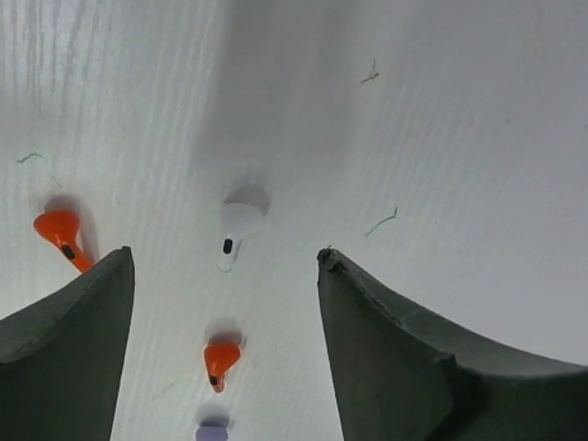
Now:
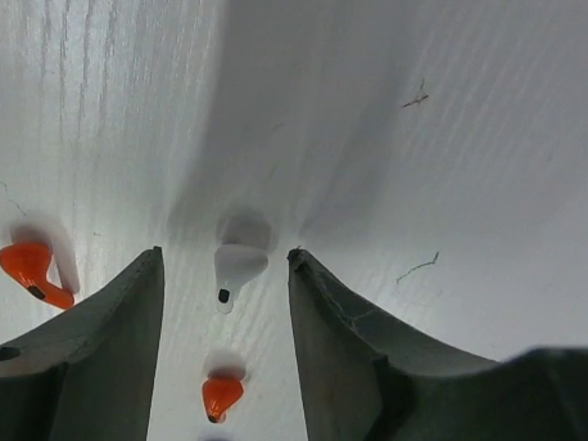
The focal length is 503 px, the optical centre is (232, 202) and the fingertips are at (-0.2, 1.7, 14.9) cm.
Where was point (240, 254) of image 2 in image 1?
[239, 212]
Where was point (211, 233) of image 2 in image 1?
[215, 196]
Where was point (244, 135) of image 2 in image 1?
[243, 109]
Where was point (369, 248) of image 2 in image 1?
[342, 206]
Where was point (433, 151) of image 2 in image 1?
[385, 118]
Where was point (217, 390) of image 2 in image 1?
[217, 353]
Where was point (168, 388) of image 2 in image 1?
[172, 360]
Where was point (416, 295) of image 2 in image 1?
[382, 248]
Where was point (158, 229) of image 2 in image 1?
[171, 195]
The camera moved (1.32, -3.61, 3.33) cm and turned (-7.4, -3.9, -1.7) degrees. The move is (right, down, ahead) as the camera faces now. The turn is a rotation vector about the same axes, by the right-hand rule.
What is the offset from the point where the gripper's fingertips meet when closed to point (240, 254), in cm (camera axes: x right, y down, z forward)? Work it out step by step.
In image 1: (239, 212)
Lens distortion: small
Corrected for the turn = (239, 212) rotated by (7.4, 3.9, 1.7) degrees = (274, 147)
Shift in y = 147 - 254 = -107 px
Pixels from centre = 147 - 202 = -55 px
Depth = (focal length × move down - pixels from centre × move ahead) / shift = (503 × (-3.61) - (-55) × 3.33) / (-107) = (-1815.83 - (-183.15)) / (-107) = -1632.68 / (-107) = 15.3 cm
Right of the camera = (x - centre x) × depth / focal length = (240 - 232) × 15.3 / 503 = 0.2 cm
Down from the camera = (y - centre y) × depth / focal length = (254 - 202) × 15.3 / 503 = 1.6 cm
Offset = (right, down, depth) - fingertips = (0.2, 1.6, 15.3) - (-0.2, 1.7, 14.9) = (0.4, -0.1, 0.4) cm
If I closed now, would that point be between the fingertips? yes
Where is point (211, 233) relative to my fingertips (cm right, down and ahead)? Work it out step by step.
In image 1: (215, 196)
Lens distortion: small
Corrected for the turn = (215, 196) rotated by (7.4, 3.9, 1.7) degrees = (250, 131)
Shift in y = 131 - 233 = -102 px
Pixels from centre = 131 - 202 = -71 px
Depth = (focal length × move down - pixels from centre × move ahead) / shift = (503 × (-3.61) - (-71) × 3.33) / (-102) = (-1815.83 - (-236.43)) / (-102) = -1579.4 / (-102) = 15.5 cm
Right of the camera = (x - centre x) × depth / focal length = (211 - 232) × 15.5 / 503 = -0.6 cm
Down from the camera = (y - centre y) × depth / focal length = (233 - 202) × 15.5 / 503 = 1.0 cm
Offset = (right, down, depth) - fingertips = (-0.6, 1.0, 15.5) - (-0.2, 1.7, 14.9) = (-0.4, -0.7, 0.6) cm
If I closed now, would that point be between the fingertips? maybe
